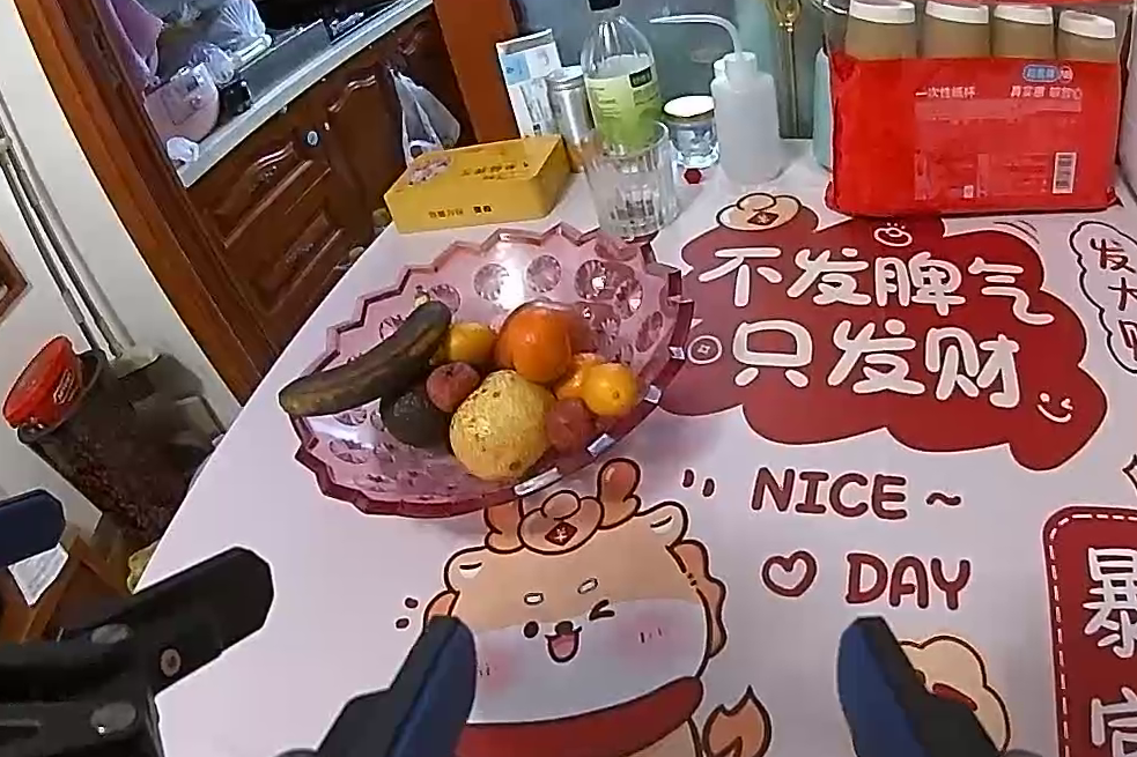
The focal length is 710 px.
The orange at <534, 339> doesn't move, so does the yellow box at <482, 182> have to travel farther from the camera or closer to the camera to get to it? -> closer
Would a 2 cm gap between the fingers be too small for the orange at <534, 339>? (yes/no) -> yes
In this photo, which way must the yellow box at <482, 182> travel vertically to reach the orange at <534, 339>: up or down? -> down
